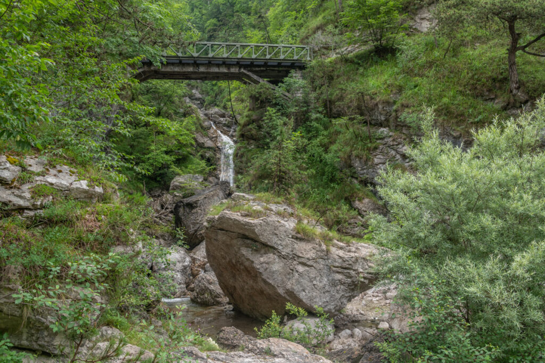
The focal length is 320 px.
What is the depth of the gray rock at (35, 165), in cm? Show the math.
Edge pixels: (24, 162), (46, 162)
True span ~ 35.3 cm
Apparent span = 46 - 24 = 22 px
Depth = focal length * true span / apparent span = 320 * 35.3 / 22 = 513.5 cm
